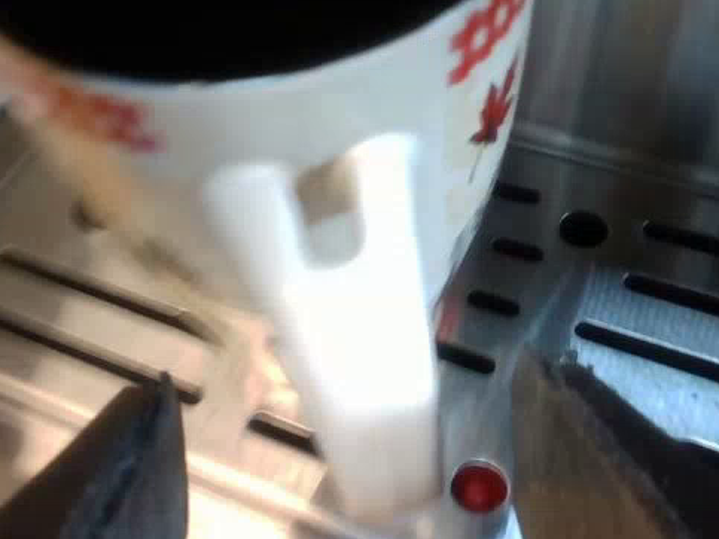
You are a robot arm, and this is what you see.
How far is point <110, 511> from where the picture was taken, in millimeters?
Approximately 97mm.
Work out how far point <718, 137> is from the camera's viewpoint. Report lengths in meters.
The camera is 0.226m from point <718, 137>.
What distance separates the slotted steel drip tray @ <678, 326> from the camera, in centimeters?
I'd say 20.8cm.
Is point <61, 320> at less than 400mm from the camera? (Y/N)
Y
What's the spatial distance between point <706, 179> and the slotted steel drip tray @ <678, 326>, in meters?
I'd say 0.046m.
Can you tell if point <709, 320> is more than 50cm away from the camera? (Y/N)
N
